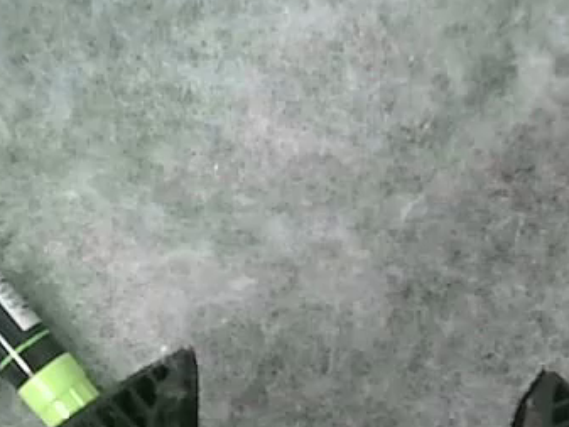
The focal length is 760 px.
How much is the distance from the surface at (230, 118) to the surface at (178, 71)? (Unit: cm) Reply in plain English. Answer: Straight-line distance, the surface at (230, 118) to the surface at (178, 71): 1.5 centimeters.
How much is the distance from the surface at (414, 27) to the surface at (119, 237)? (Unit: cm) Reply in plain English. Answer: Straight-line distance, the surface at (414, 27) to the surface at (119, 237): 8.3 centimeters.
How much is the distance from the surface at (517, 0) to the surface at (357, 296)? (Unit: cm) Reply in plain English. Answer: Straight-line distance, the surface at (517, 0) to the surface at (357, 296): 7.9 centimeters.
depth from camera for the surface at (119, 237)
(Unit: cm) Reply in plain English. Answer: From the viewpoint of this photo, the surface at (119, 237) is 16.4 centimeters away.
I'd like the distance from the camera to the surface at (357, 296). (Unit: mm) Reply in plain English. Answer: The depth of the surface at (357, 296) is 170 millimeters.
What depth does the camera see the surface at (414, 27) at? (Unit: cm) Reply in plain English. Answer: The camera sees the surface at (414, 27) at a depth of 17.9 centimeters.
